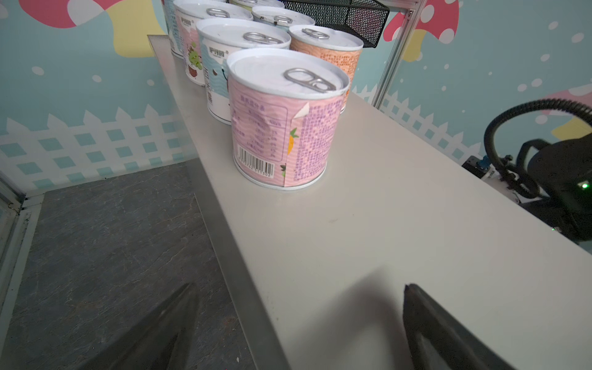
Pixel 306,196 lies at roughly 143 mm from the camera.
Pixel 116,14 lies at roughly 411 mm from the camera.
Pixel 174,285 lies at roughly 403 mm from the camera.
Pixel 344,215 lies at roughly 137 mm from the camera.
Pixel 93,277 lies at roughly 394 mm from the camera.
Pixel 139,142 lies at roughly 571 mm from the camera.
